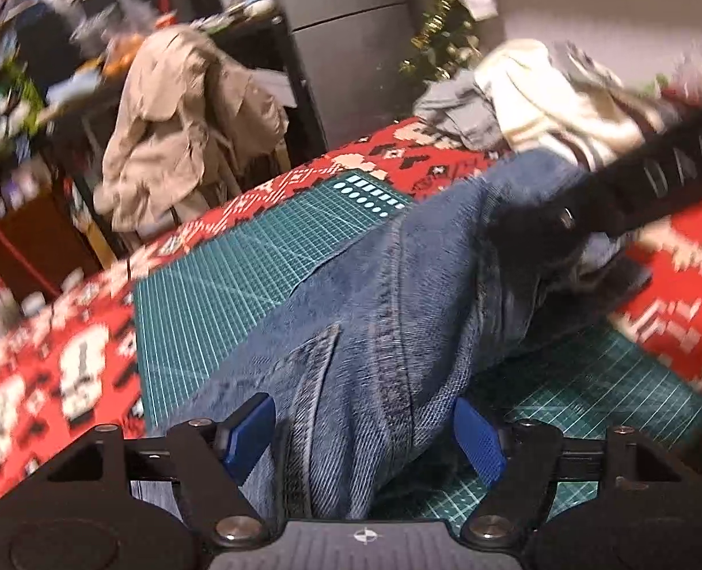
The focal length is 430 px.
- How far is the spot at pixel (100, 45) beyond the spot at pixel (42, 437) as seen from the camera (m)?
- Approximately 0.941 m
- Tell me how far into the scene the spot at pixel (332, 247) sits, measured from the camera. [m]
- Approximately 0.387 m
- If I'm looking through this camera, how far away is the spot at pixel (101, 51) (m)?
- Approximately 1.261 m
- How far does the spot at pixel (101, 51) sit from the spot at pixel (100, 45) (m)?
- Approximately 0.031 m
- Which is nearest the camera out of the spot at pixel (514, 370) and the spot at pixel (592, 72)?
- The spot at pixel (514, 370)
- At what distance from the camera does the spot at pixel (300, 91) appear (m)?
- Approximately 1.551 m
